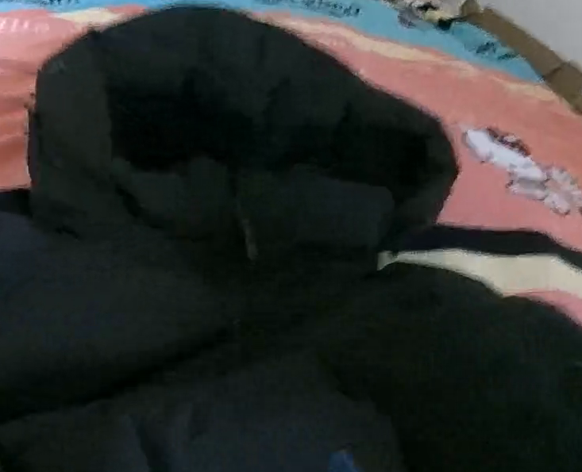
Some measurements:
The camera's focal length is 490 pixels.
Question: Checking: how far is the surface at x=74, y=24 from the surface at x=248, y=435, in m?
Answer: 0.683 m

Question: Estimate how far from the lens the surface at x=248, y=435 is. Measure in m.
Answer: 0.173 m

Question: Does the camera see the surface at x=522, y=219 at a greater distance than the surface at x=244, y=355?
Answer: yes

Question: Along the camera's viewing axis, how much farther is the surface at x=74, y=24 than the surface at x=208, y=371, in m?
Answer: 0.408 m

